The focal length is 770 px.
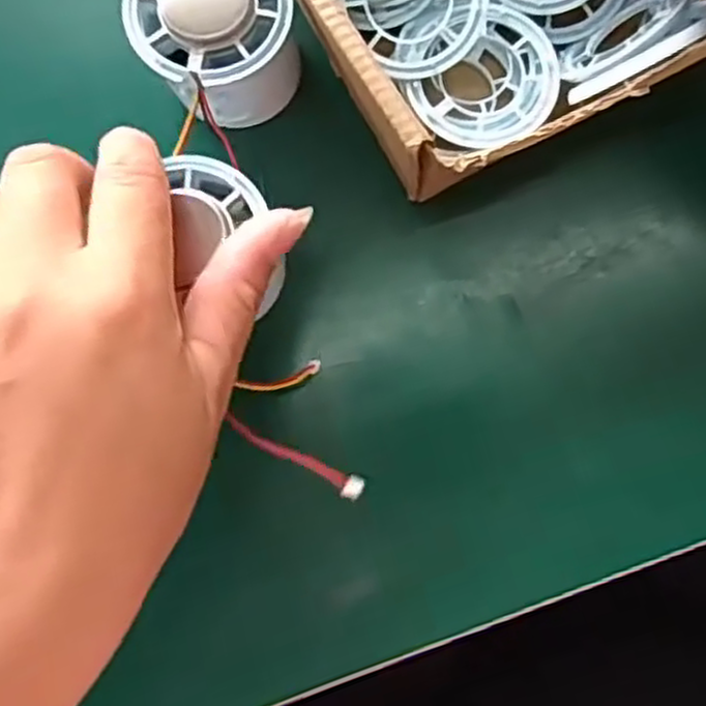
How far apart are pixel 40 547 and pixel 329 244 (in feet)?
0.502

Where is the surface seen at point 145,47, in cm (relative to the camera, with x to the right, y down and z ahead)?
(-6.8, -10.3, 24.8)

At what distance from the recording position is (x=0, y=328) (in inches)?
7.35

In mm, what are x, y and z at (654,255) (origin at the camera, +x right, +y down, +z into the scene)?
(119, -40, 291)

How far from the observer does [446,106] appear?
0.277m

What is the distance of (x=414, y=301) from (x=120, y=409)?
132 mm

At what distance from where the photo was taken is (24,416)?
187 mm

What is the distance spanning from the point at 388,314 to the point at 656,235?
0.361 feet

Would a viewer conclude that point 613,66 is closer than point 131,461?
No

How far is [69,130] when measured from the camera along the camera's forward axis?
2.256 feet

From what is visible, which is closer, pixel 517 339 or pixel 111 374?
pixel 111 374

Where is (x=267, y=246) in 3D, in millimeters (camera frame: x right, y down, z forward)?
(-24, -33, 227)

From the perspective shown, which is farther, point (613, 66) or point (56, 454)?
point (613, 66)

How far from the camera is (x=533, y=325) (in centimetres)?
29.4

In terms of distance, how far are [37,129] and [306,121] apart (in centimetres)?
46.2

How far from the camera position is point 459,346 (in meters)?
0.293

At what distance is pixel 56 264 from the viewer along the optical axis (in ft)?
0.640

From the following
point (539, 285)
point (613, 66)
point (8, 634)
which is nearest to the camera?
point (8, 634)

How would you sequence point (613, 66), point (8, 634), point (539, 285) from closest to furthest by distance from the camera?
point (8, 634) < point (613, 66) < point (539, 285)

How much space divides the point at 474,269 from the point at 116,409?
15.1 centimetres

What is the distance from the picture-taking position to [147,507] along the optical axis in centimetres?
20.5

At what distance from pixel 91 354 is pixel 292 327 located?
0.116 meters

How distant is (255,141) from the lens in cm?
29.4
